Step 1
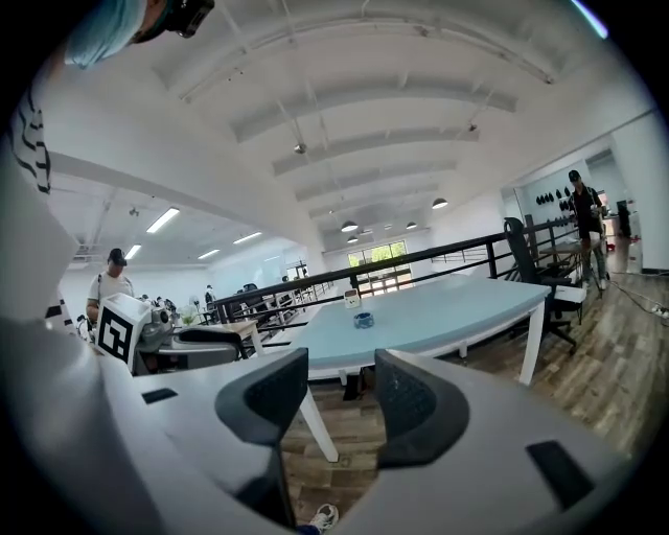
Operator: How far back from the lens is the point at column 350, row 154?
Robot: 3.51 m.
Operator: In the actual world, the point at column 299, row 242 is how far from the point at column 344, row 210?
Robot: 2.77 m.
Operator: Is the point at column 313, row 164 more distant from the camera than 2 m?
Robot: Yes.
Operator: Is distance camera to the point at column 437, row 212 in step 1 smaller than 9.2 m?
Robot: Yes.
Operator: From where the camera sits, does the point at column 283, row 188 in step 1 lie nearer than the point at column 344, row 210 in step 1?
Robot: Yes.
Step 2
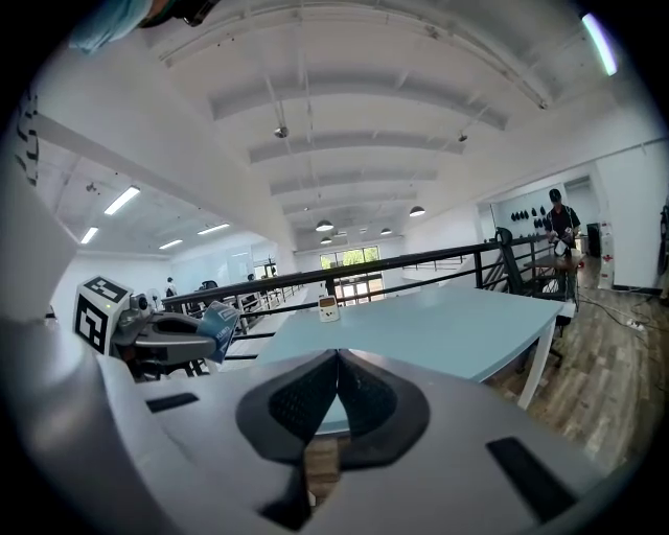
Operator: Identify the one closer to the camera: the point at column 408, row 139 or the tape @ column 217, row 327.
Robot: The tape @ column 217, row 327.
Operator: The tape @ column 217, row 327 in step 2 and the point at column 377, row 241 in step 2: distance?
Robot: 7.45 m.
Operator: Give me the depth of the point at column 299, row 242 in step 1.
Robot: 4.80 m.
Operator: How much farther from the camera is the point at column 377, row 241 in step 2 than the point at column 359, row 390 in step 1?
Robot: 6.06 m.
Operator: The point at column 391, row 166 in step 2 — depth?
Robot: 4.21 m.
